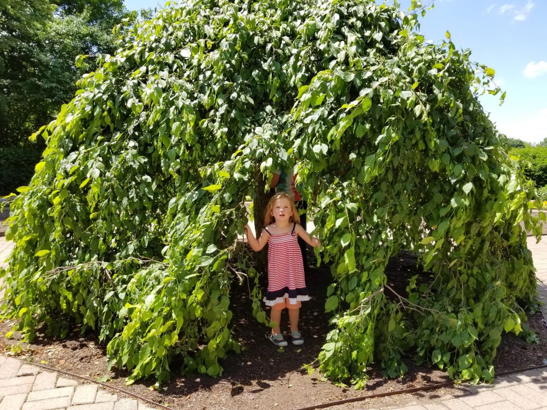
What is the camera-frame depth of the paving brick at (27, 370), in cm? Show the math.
Edge pixels: (17, 372), (38, 371)
Real size across the view ~ 17.1 cm
Size in pixels = sqrt((38 - 17)**2 + (372 - 371)**2) = 21 px
Focal length ~ 400 px
Depth = focal length * real size / size in pixels = 400 * 17.1 / 21 = 325.7 cm
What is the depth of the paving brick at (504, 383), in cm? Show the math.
Edge pixels: (493, 384), (520, 378)
Real size across the view ~ 21.2 cm
Size in pixels = sqrt((520 - 493)**2 + (384 - 378)**2) = 28 px
Depth = focal length * real size / size in pixels = 400 * 21.2 / 28 = 302.9 cm
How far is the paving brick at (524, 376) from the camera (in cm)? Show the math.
Edge pixels: (507, 377), (545, 373)
Real size across the view ~ 29.6 cm
Size in pixels = sqrt((545 - 507)**2 + (377 - 373)**2) = 38 px
Depth = focal length * real size / size in pixels = 400 * 29.6 / 38 = 311.6 cm
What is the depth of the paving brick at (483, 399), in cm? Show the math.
Edge pixels: (461, 398), (504, 399)
Real size across the view ~ 30.0 cm
Size in pixels = sqrt((504 - 461)**2 + (399 - 398)**2) = 43 px
Depth = focal length * real size / size in pixels = 400 * 30.0 / 43 = 279.1 cm
